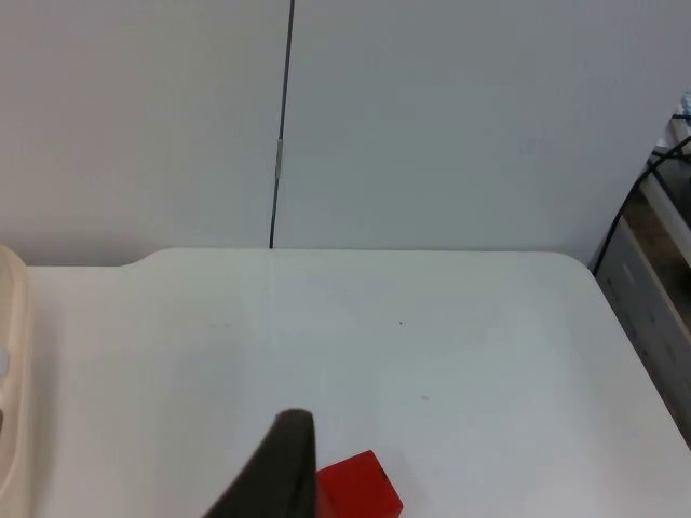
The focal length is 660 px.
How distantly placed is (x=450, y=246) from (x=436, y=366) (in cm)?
18.4

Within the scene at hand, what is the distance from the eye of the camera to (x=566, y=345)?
27.69 inches

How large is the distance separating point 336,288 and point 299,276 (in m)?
0.042

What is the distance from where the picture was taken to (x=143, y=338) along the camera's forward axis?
62.4 centimetres

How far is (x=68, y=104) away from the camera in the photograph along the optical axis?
57.6 centimetres

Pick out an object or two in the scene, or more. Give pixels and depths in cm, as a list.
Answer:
- grey partition wall (432, 120): 64.3 cm
- white table (410, 357): 65.7 cm
- red block (358, 491): 48.7 cm

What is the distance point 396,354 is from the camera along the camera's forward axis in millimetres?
658

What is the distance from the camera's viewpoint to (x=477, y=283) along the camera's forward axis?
755 millimetres

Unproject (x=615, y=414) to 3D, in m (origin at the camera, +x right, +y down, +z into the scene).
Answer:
(0.263, 0.133, 0.644)

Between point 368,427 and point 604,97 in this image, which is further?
point 604,97

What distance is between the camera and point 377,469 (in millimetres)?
503

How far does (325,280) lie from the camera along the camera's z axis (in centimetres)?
72.1

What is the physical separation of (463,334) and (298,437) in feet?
1.987

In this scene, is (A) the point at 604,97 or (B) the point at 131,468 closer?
(B) the point at 131,468

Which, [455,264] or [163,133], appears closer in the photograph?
[163,133]

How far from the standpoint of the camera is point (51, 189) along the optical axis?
2.102ft

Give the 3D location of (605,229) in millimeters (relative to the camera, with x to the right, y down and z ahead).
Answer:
(316, -59, 804)
